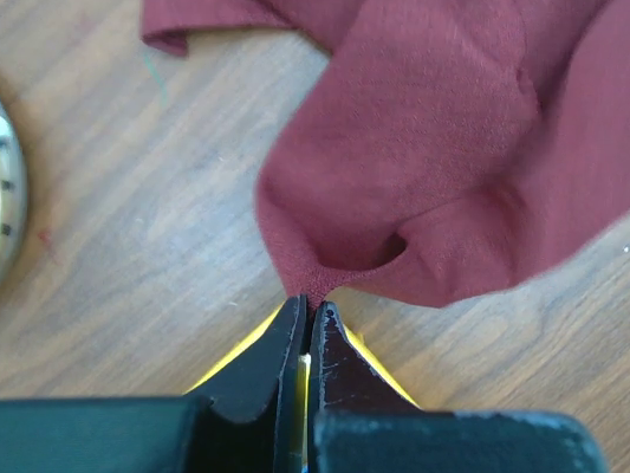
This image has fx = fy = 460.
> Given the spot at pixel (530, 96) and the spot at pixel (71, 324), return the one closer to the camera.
the spot at pixel (530, 96)
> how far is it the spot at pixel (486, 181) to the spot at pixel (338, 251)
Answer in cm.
10.0 cm
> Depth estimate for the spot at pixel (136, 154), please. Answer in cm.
29.3 cm
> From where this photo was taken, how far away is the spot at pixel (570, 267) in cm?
28.6 cm
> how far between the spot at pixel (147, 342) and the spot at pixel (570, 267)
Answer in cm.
27.7 cm
